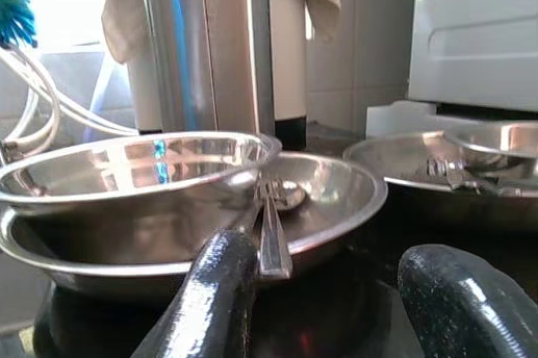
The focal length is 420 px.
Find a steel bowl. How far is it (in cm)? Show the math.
Location: (138, 200)
Opposite edges: (11, 207), (252, 192)
Span in pixels = √((252 − 11)² + (207 − 192)²) = 241 px
Real span ≈ 10.7 cm
Distance from the camera = focal length × real span ÷ span in pixels = 420 × 10.7 ÷ 241 = 18.6 cm
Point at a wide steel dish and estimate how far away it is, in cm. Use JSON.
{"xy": [398, 158], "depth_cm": 34.3}
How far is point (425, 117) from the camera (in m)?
0.540
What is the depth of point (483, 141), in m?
0.306
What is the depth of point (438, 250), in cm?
8.7
